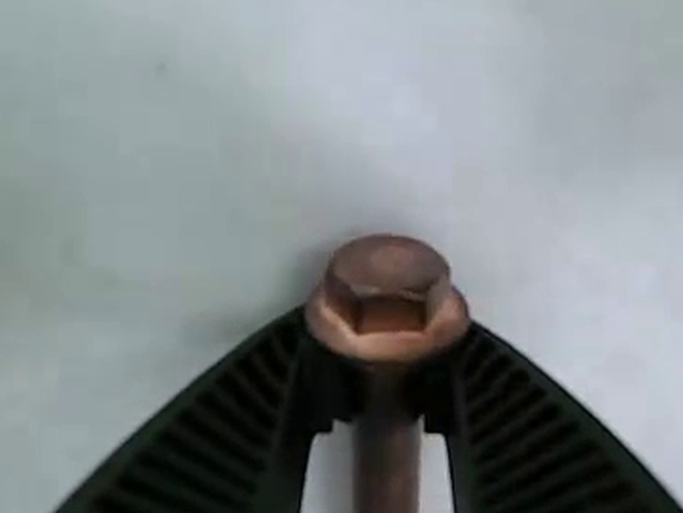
The 3D distance between the point at column 231, row 0 and the copper bolt at column 386, row 301 comes to 2.0 in.
The point at column 400, row 406 lies at a distance from the point at column 617, row 298 of about 1.8 in.
The point at column 290, row 40 and the point at column 517, row 275 sit about 2.1 in from each other.
The point at column 286, row 510 lies at a distance from the point at column 432, row 123 of about 2.4 in.
